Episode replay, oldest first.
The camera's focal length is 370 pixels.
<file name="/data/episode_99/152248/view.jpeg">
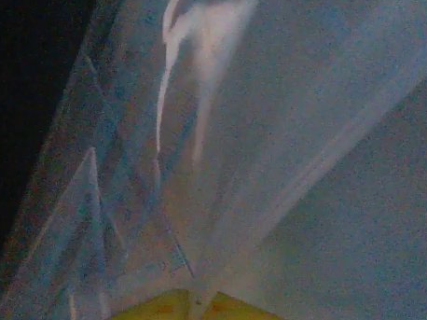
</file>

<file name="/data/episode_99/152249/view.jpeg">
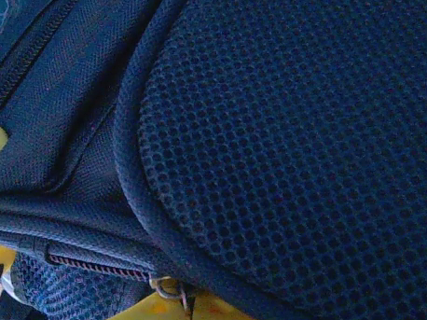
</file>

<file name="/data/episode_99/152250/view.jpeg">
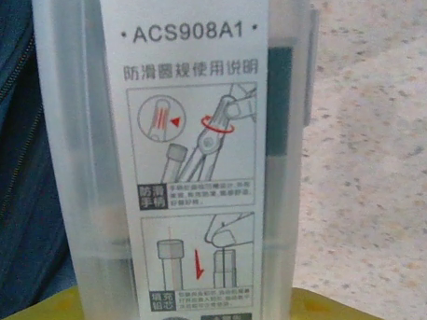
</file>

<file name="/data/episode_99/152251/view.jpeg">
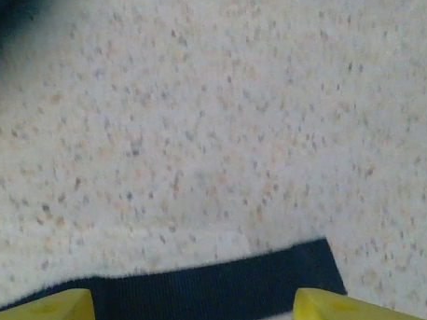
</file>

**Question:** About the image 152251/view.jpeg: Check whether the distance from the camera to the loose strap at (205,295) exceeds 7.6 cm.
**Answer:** yes

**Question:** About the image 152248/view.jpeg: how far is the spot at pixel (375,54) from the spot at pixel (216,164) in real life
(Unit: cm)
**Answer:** Looks like 6.3 cm.

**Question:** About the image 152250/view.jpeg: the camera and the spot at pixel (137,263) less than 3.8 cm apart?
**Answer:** no

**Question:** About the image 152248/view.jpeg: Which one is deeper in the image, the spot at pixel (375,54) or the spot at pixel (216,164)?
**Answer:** The spot at pixel (216,164) is more distant.

